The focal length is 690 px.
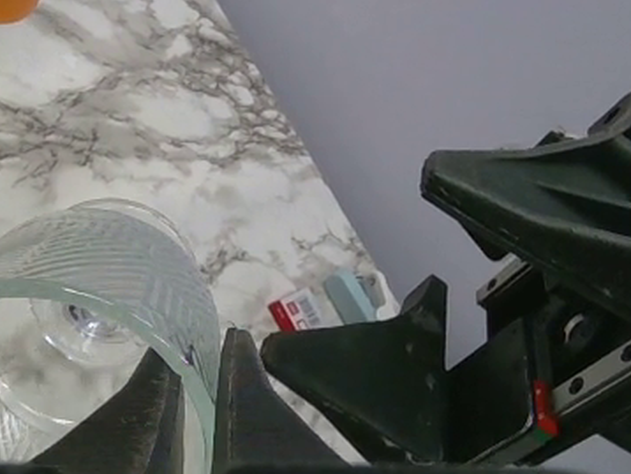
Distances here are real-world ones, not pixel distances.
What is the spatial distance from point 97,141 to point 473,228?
14.08 inches

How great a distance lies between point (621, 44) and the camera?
1.796 feet

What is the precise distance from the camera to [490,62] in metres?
0.598

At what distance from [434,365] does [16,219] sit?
26.6 cm

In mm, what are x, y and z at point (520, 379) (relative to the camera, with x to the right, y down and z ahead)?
(69, 48, 240)

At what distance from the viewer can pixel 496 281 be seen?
29.8 centimetres

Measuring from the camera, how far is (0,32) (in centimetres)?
45.9

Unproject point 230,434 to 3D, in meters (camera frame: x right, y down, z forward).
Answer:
(-0.011, 0.025, 0.087)

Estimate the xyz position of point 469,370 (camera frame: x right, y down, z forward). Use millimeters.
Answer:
(58, 51, 267)

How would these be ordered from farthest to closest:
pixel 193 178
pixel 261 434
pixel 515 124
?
pixel 515 124
pixel 193 178
pixel 261 434

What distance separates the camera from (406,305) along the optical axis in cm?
30.4

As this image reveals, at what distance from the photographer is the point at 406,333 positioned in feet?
0.894

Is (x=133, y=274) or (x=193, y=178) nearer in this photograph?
(x=133, y=274)

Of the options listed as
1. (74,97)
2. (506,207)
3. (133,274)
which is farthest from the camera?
(74,97)

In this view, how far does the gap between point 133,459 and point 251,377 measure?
0.037 m

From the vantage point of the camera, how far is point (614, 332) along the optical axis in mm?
237

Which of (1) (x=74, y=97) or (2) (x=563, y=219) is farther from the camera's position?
(1) (x=74, y=97)

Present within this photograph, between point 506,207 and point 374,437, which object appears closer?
point 506,207

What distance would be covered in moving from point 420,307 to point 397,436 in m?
0.067

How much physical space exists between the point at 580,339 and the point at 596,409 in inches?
1.22

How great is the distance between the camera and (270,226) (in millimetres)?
568

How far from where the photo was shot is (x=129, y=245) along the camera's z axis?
15.0 centimetres

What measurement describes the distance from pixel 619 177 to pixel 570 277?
5.5cm
